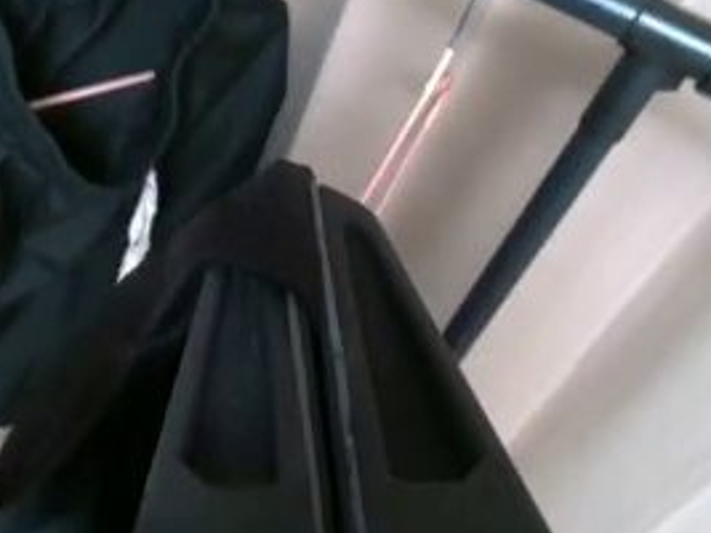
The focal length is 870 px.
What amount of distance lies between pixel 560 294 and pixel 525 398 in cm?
16.0

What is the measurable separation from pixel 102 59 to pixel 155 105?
0.050 meters

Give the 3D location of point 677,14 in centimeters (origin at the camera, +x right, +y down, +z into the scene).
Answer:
(14.3, -11.4, 41.2)

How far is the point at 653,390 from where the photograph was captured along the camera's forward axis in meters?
0.784

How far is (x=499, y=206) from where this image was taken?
71.2 centimetres

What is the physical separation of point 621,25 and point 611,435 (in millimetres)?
498

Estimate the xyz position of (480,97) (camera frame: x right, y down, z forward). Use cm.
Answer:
(9.8, -13.6, 71.8)

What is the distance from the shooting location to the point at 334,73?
0.668 metres

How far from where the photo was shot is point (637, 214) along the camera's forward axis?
71.7 centimetres

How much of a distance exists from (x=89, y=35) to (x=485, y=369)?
0.456 meters

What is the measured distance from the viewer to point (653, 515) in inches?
31.75

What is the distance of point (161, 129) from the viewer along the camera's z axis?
1.935ft

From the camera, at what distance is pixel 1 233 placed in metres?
0.559

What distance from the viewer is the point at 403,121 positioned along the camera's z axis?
28.43 inches

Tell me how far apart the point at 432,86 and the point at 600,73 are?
5.06 inches

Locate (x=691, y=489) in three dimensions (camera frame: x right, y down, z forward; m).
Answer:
(0.277, 0.187, 0.777)

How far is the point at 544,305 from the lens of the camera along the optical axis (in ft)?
2.508

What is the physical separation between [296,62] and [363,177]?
11.6 centimetres
